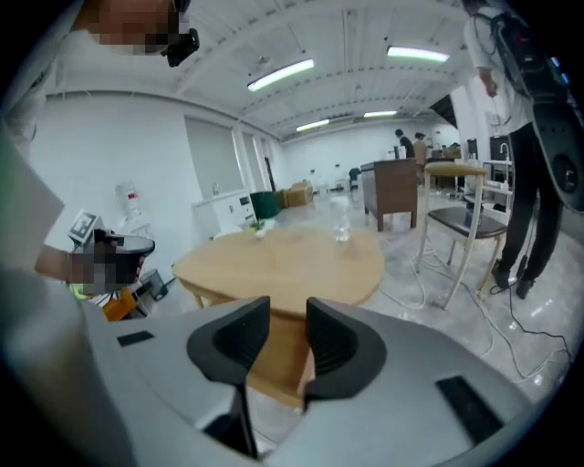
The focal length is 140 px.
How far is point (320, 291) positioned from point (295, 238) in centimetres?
34.1

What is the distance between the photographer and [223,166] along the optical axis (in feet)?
9.275

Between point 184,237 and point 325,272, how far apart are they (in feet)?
7.498

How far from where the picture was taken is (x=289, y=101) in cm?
294.6

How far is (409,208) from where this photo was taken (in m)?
1.243

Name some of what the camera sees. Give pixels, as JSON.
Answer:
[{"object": "drawer", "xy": [278, 365]}]

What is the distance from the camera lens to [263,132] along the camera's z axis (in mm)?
4298

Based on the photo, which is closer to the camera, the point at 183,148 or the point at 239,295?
the point at 239,295

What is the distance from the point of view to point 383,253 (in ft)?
3.442

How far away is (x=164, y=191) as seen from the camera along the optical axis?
155.8 centimetres

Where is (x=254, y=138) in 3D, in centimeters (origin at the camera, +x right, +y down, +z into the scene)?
(-122.4, -302.9, 397.8)

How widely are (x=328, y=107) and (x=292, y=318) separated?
17.923 feet

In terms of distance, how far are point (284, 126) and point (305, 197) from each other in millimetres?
2794

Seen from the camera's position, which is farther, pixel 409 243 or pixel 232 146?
pixel 232 146

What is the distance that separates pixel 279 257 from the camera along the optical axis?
0.486 meters

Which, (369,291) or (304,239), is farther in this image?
(304,239)

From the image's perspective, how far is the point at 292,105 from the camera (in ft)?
10.412

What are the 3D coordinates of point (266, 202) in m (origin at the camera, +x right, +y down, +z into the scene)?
(-0.587, -0.676, 3.245)
